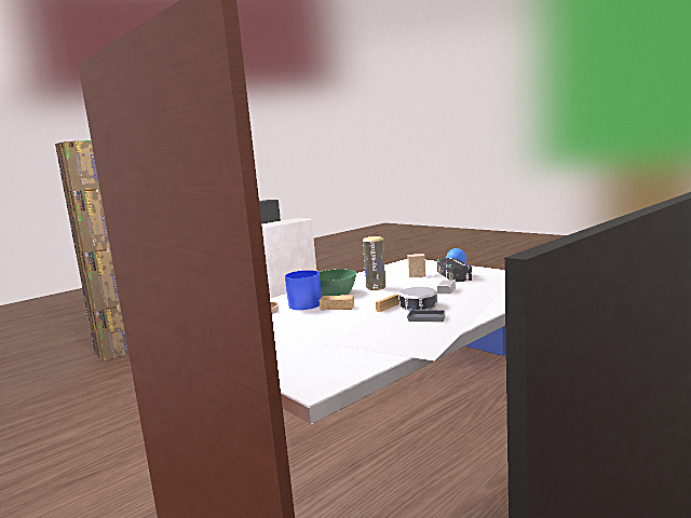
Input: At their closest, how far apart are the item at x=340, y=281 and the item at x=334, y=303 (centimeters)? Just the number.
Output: 4.8
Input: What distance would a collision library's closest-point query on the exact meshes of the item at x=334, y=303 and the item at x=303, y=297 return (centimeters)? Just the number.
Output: 0.8
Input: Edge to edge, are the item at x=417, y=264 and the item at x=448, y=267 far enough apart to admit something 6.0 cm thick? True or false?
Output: False
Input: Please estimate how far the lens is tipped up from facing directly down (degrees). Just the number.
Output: 78
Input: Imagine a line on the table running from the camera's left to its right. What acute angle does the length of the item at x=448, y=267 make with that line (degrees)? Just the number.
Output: 81
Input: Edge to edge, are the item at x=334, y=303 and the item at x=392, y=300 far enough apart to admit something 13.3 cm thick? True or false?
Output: False
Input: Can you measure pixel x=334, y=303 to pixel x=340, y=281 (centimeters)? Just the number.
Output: 9.2
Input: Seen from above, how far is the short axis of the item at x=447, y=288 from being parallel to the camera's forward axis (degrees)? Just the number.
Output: 65
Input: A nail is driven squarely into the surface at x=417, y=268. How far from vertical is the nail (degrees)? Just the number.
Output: 90
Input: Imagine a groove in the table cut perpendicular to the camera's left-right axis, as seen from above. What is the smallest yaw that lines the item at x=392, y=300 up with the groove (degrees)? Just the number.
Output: 45
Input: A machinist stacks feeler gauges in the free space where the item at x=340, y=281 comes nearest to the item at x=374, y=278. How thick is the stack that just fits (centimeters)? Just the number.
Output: 2.5
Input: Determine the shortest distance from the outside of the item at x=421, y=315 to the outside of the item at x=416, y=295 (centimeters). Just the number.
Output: 1.9
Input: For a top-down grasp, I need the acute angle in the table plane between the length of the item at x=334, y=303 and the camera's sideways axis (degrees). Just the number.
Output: 11
